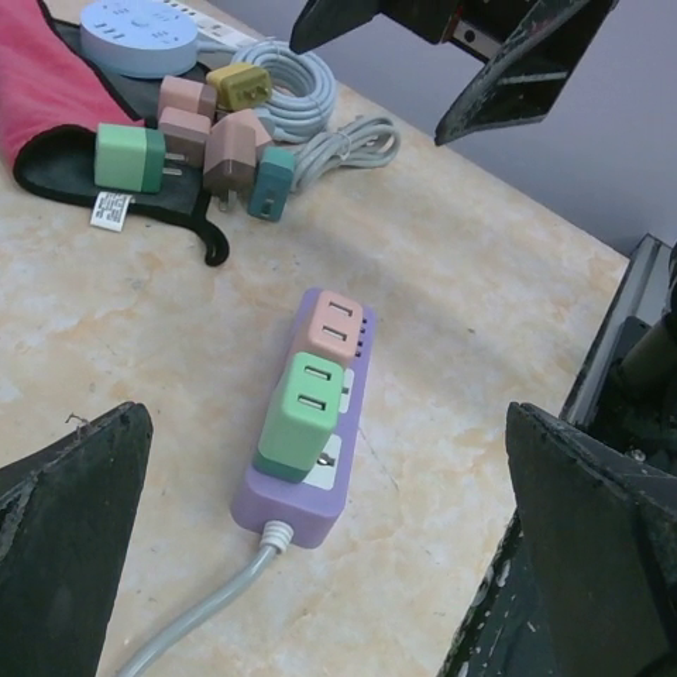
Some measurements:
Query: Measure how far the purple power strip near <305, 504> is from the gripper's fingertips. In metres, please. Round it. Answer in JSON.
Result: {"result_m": 0.14}
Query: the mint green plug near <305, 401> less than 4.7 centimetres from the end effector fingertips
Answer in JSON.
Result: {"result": false}
